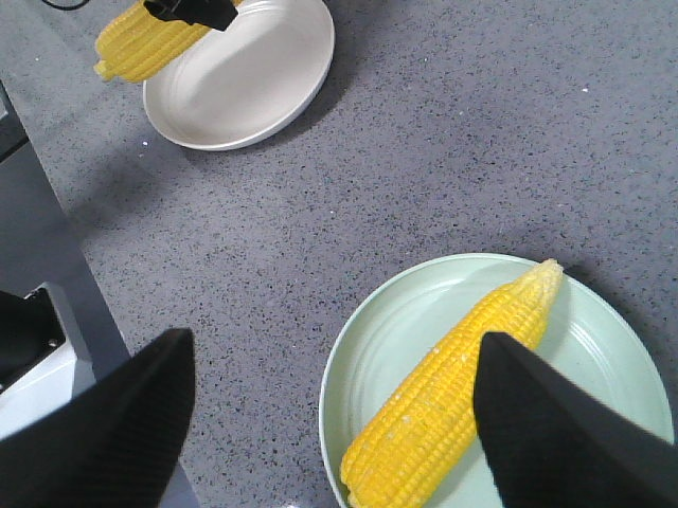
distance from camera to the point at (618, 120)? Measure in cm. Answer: 37.8 centimeters, roughly.
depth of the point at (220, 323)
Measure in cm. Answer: 39.8 centimeters.
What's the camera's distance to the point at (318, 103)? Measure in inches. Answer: Approximately 18.3 inches.
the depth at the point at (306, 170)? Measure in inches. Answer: It's roughly 17.2 inches from the lens.
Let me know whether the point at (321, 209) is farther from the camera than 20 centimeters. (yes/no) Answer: yes
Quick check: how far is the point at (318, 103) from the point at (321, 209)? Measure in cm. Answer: I get 10.8 centimeters.
